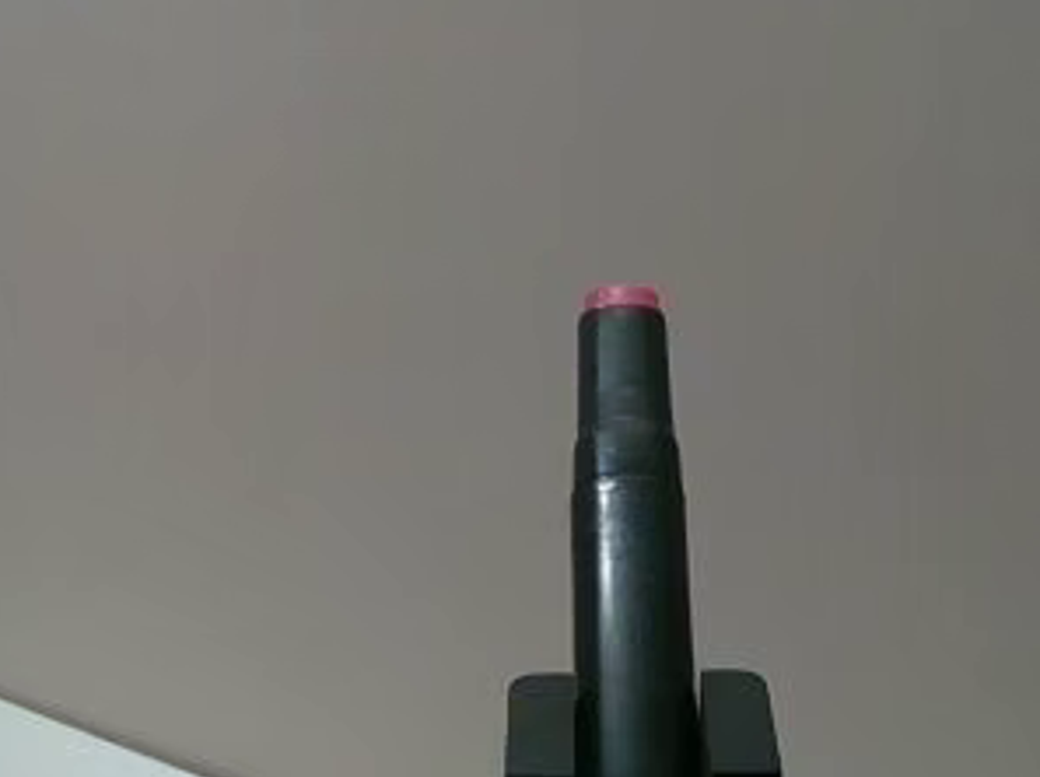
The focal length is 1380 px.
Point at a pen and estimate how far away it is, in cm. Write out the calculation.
Pixel: (621, 565)
Opposite edges: (576, 642), (691, 639)
Apparent span = √((691 − 576)² + (642 − 639)²) = 115 px
Physical span ≈ 1.4 cm
Depth = focal length × physical span / apparent span = 1380 × 1.4 / 115 = 16.8 cm
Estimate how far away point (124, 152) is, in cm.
47.0
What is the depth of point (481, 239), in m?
0.373
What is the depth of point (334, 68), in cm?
39.4
